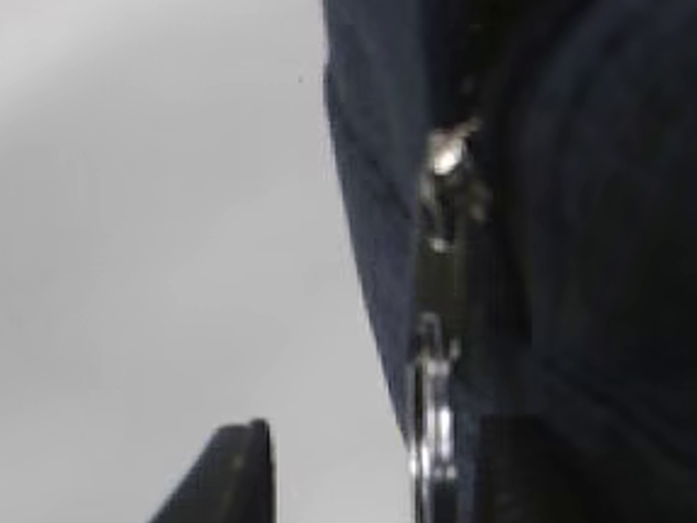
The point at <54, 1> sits 32.2 centimetres from the camera.
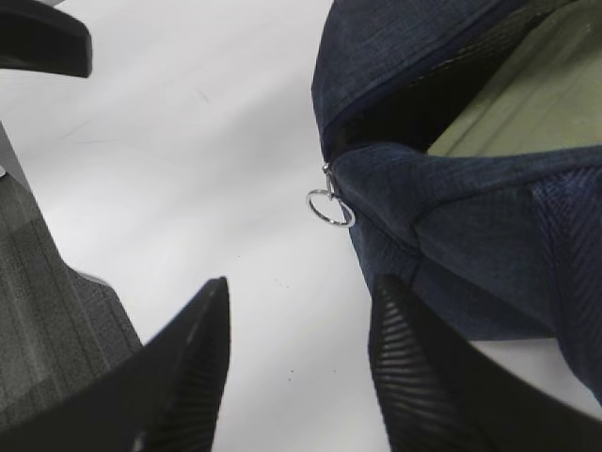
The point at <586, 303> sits 13.4 centimetres from the camera.
